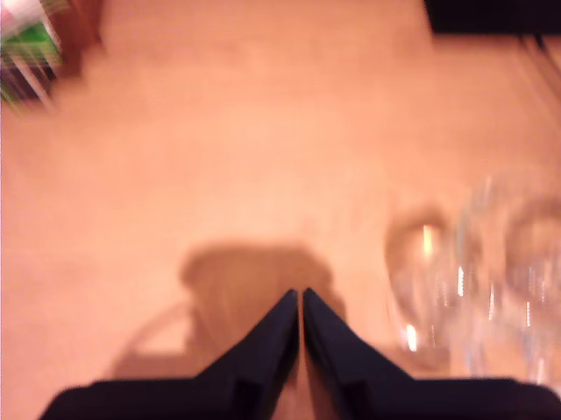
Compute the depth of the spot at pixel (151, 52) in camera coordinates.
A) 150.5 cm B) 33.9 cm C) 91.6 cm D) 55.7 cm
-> B) 33.9 cm
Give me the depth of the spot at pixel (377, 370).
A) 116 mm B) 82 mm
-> B) 82 mm
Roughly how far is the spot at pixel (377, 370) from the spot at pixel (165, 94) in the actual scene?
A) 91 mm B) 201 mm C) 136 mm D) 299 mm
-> D) 299 mm
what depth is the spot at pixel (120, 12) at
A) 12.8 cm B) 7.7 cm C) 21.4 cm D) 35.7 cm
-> D) 35.7 cm
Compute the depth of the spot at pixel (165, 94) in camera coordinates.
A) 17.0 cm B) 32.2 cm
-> B) 32.2 cm
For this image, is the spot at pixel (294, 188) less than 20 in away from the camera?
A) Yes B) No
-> A) Yes
